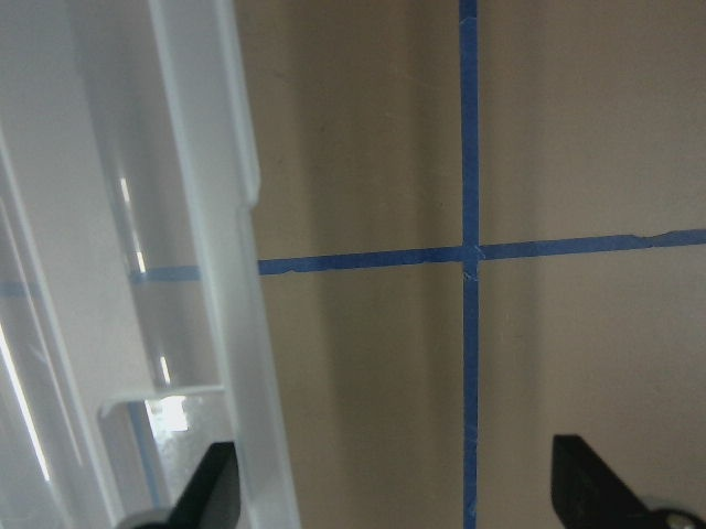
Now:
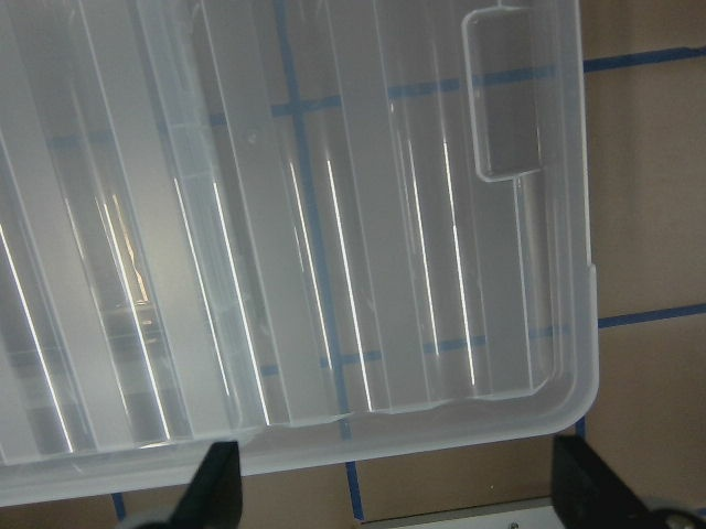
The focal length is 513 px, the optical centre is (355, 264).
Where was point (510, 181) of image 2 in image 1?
out of view
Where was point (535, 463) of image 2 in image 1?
out of view
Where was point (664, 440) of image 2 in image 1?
out of view
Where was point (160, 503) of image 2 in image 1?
out of view
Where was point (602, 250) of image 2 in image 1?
[509, 467]
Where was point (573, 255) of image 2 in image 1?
out of view
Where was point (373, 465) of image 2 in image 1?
out of view
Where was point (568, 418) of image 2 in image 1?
out of view
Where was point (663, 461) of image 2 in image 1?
out of view
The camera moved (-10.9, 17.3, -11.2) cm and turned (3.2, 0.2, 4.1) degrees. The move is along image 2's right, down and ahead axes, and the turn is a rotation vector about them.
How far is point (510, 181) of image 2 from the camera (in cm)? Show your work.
Same point in image 1: out of view, so can't triangulate
Estimated depth ≈ 30.0 cm
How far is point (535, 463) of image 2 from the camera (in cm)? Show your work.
Same point in image 1: out of view, so can't triangulate
Estimated depth ≈ 53.6 cm
